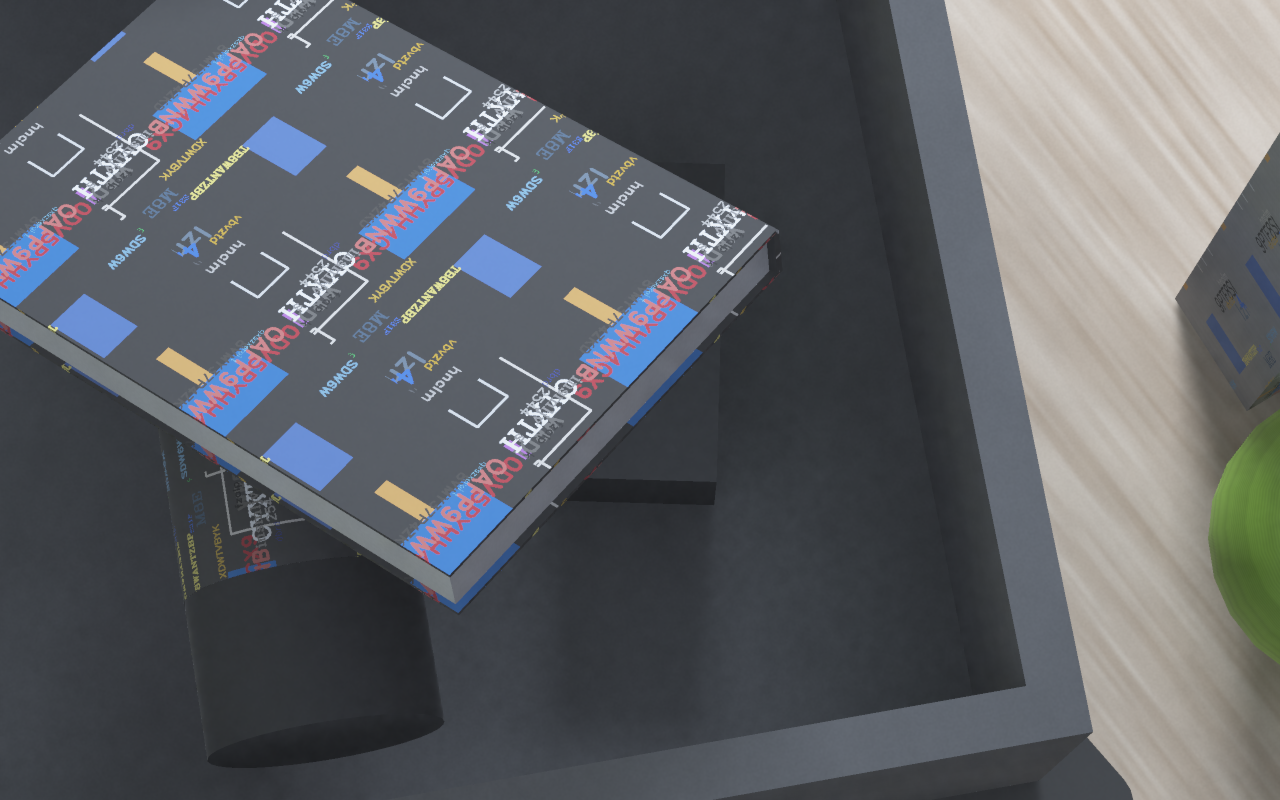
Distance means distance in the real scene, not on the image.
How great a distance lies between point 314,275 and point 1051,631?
0.640 ft

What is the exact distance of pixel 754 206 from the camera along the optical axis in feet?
3.279

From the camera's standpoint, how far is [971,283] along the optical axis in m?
0.875

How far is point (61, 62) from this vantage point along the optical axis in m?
1.008

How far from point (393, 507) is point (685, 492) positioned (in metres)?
0.172

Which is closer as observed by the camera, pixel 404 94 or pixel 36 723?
pixel 404 94

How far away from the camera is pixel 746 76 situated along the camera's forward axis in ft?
3.304

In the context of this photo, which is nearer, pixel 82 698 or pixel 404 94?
pixel 404 94

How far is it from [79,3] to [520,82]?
0.127 metres

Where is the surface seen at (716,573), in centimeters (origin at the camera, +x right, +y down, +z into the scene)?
(2.1, 4.7, 97.9)

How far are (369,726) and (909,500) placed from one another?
0.177 metres

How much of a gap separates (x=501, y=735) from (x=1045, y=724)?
0.178 meters

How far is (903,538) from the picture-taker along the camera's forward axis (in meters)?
0.981

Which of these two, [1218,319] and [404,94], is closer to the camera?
[404,94]

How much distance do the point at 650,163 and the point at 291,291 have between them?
9.2 cm

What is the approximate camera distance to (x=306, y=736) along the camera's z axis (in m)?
0.887

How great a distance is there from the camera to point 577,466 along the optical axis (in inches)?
32.42

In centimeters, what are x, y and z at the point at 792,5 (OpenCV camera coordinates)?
(4.3, -11.1, 101.1)

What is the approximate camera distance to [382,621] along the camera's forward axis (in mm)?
883

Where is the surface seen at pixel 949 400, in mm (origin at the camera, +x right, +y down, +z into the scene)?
(78, 0, 908)

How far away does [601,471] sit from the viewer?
94.8 cm
